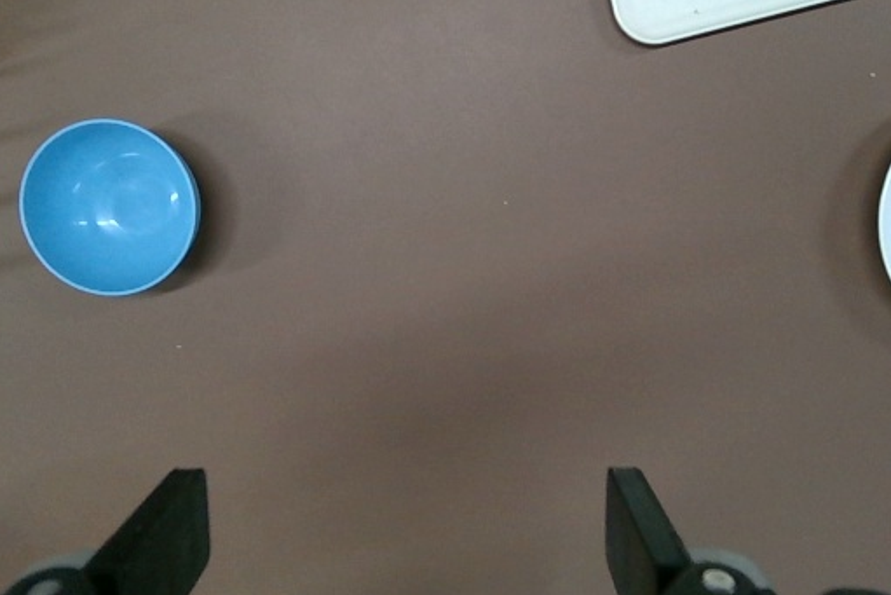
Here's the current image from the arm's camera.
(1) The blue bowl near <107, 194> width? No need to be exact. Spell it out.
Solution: five inches
